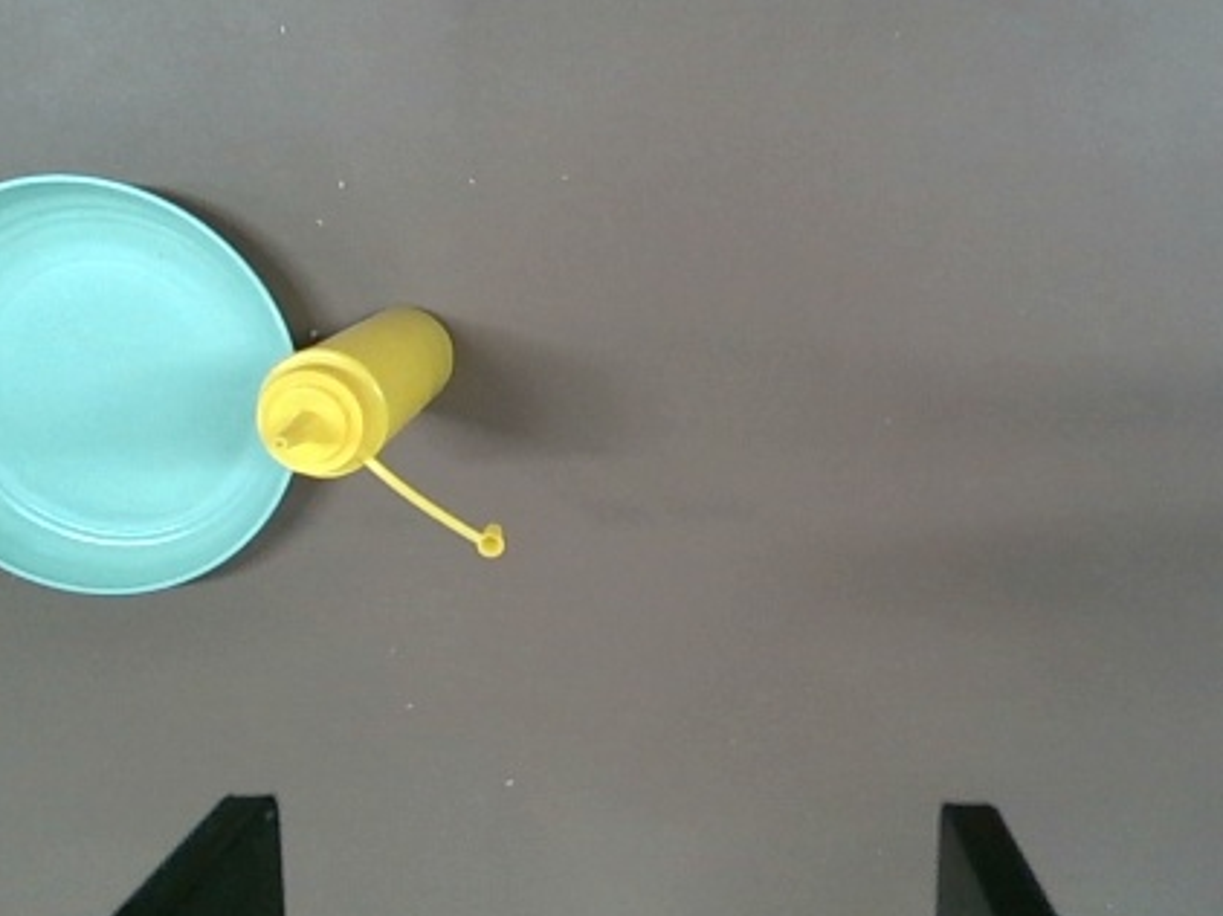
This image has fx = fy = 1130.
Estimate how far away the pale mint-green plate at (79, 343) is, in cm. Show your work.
True size ≈ 19.6 cm
Opposite edges: (79, 178), (79, 589)
Size in pixels = 589 - 178 = 411 px
Depth = focal length * true size / size in pixels = 1130 * 19.6 / 411 = 53.9 cm
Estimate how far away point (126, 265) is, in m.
0.52
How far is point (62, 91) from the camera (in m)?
0.51
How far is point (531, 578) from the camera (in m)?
0.57
